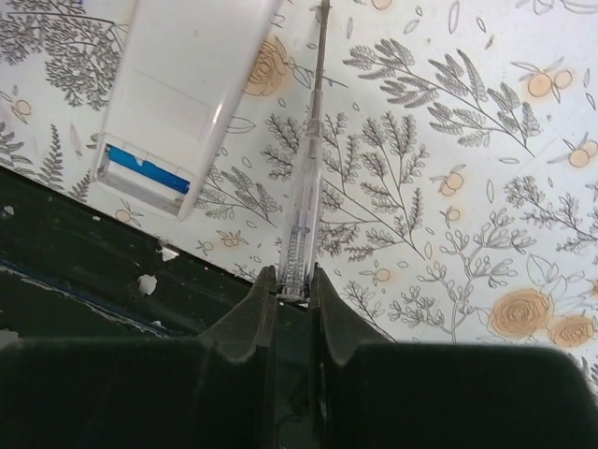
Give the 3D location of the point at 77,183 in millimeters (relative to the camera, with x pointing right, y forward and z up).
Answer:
(-126, 207, 25)

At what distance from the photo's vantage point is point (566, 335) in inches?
9.64

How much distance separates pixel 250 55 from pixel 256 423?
0.533 ft

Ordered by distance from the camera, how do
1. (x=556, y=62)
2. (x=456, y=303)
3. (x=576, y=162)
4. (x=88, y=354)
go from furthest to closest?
(x=456, y=303)
(x=576, y=162)
(x=556, y=62)
(x=88, y=354)

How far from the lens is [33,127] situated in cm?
19.4

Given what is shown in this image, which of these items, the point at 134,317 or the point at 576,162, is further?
the point at 134,317

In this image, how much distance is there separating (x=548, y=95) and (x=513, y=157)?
3.3 cm

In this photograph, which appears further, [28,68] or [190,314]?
[190,314]

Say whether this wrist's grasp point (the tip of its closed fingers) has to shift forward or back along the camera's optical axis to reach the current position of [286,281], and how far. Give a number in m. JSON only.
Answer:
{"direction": "back", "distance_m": 0.028}

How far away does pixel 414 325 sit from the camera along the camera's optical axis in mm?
244

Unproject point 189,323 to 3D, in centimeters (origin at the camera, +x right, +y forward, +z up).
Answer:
(-7.5, 25.0, -6.4)

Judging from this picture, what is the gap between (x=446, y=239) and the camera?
0.217 m

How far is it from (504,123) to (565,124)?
3.2 centimetres

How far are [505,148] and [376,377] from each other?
0.195 m

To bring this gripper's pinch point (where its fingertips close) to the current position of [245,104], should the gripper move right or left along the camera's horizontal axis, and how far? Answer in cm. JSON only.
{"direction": "left", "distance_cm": 2.6}

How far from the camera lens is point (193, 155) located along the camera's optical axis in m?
0.198

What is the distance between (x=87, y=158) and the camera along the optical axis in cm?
20.0

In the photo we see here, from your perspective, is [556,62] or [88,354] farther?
[556,62]

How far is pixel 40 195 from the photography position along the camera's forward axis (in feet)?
0.699

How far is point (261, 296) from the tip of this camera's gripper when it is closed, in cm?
4.2

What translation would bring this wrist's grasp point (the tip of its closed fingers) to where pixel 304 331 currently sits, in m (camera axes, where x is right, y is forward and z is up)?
(0.005, 0.102, -0.051)

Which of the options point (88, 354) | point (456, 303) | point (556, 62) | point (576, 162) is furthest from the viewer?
point (456, 303)

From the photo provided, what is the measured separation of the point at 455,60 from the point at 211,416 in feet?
0.616

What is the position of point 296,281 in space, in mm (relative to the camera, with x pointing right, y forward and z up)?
(-1, 121, -17)

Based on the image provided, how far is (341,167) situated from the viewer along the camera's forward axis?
0.199 meters

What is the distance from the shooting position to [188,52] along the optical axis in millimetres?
175

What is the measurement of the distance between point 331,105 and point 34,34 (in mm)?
147
